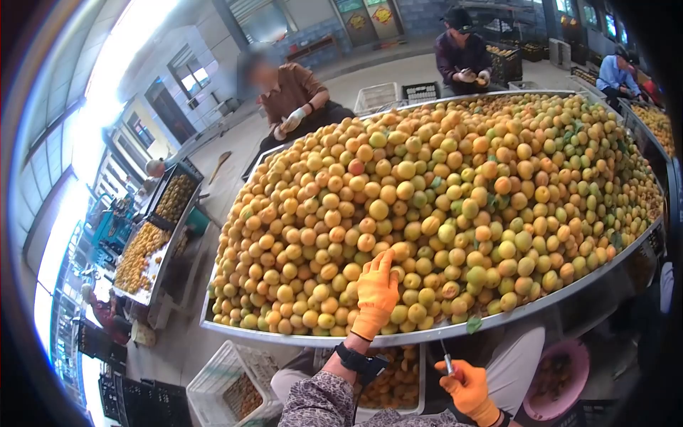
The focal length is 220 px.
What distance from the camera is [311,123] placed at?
1.21 metres

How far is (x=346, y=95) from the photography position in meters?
2.19

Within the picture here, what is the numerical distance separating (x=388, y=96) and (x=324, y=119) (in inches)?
39.17

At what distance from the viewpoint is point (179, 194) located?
122.1cm

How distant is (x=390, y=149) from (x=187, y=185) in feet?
4.78

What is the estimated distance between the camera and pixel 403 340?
41.2cm

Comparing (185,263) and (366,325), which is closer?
(366,325)

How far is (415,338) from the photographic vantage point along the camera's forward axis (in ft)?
1.32

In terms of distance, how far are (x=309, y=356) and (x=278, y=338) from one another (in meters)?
0.21

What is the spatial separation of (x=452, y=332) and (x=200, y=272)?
179.7 centimetres

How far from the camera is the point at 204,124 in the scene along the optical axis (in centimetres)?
361.3

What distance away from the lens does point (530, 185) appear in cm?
41.4

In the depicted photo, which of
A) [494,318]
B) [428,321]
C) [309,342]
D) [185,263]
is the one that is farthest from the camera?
[185,263]

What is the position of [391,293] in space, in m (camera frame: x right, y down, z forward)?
(0.078, 0.149, 0.383)

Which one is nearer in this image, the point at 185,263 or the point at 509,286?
the point at 509,286

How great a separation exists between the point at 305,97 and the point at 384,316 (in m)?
1.26

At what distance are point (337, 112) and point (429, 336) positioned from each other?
1212 millimetres

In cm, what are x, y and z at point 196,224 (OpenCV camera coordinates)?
(-142.3, 10.1, 165.6)

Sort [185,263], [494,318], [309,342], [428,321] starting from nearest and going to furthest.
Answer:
[494,318] < [428,321] < [309,342] < [185,263]

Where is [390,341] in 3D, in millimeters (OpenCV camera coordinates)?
(90, 286, 420)

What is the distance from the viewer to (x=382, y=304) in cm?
36.6

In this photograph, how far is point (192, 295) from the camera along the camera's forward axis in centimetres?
124.0

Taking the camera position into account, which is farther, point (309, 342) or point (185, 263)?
point (185, 263)
